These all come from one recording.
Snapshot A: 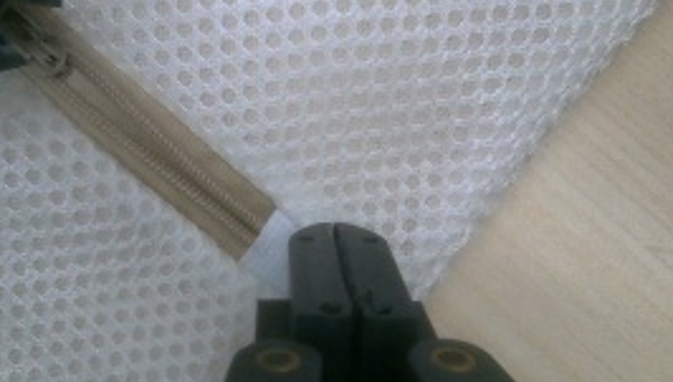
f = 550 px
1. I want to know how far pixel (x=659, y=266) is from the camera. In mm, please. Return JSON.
{"answer_mm": 115}
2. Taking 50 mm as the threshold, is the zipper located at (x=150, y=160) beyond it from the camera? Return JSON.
{"answer": true}
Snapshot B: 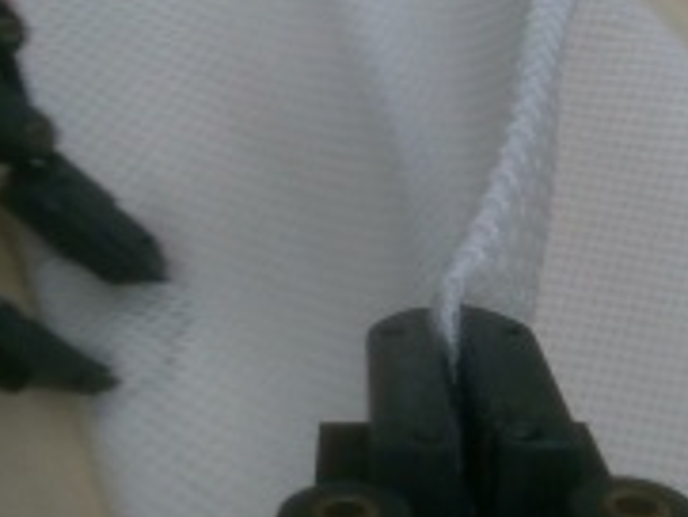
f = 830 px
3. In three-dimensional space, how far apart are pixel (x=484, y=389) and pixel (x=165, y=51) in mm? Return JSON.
{"answer_mm": 195}
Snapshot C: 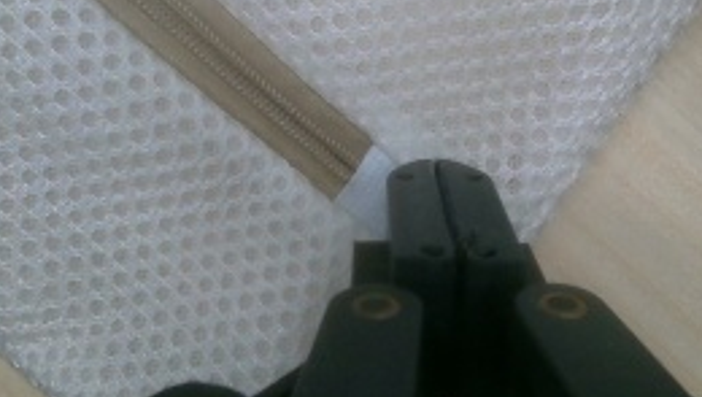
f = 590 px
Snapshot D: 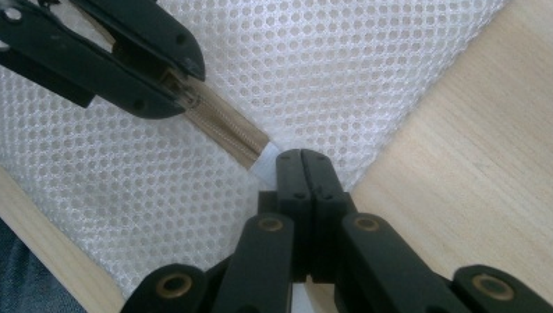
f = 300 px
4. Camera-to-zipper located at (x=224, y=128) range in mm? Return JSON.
{"answer_mm": 109}
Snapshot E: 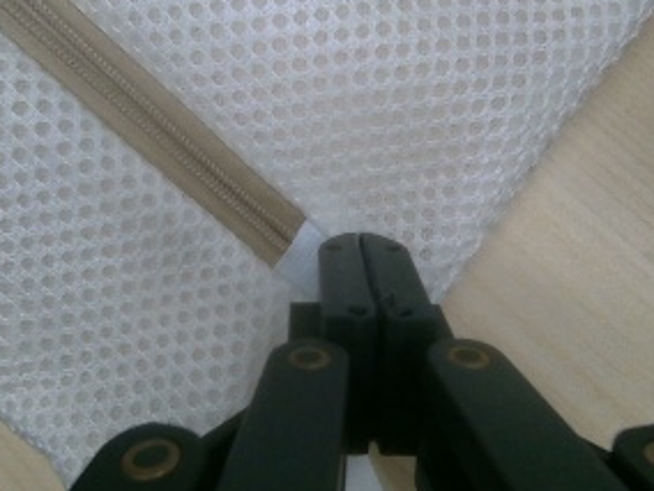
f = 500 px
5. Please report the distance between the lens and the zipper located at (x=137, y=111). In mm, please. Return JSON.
{"answer_mm": 108}
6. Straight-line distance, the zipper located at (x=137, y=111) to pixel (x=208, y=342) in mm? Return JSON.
{"answer_mm": 52}
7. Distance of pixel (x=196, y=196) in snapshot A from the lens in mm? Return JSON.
{"answer_mm": 107}
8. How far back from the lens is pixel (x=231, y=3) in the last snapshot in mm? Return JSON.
{"answer_mm": 106}
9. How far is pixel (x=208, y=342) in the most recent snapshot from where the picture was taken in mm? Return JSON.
{"answer_mm": 104}
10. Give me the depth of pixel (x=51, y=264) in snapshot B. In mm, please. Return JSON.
{"answer_mm": 225}
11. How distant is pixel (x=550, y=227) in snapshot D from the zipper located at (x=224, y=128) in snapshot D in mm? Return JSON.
{"answer_mm": 121}
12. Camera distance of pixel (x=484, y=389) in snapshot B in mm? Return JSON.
{"answer_mm": 86}
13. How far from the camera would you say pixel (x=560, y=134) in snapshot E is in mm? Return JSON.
{"answer_mm": 111}
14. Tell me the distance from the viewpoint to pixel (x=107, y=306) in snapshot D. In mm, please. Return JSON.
{"answer_mm": 117}
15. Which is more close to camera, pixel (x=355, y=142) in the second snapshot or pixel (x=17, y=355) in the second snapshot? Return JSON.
{"answer": "pixel (x=17, y=355) in the second snapshot"}
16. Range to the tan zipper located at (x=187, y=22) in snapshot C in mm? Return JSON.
{"answer_mm": 110}
